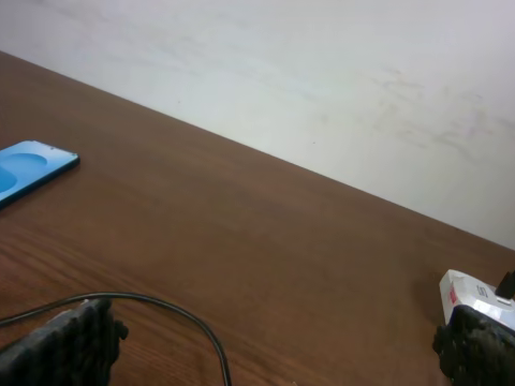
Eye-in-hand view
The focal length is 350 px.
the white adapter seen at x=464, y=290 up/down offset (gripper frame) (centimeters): 16 down
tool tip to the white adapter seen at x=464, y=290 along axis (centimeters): 21
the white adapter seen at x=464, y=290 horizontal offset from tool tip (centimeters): 18 right
